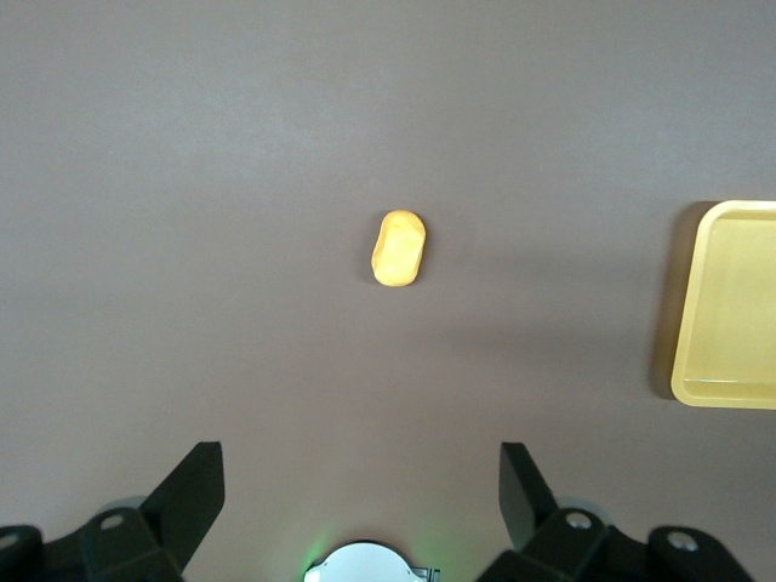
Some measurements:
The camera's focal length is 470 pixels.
What is the true length of the potato, not its size in pixels? Report lengths in cm. -> about 9.4 cm
How far away from the viewer does the potato sit? Report lengths in cm. -> about 56.4 cm
Depth of the tray from the viewer? Report lengths in cm. -> about 59.3 cm
Tell me how wide the potato is. Report lengths in cm. -> about 5.7 cm
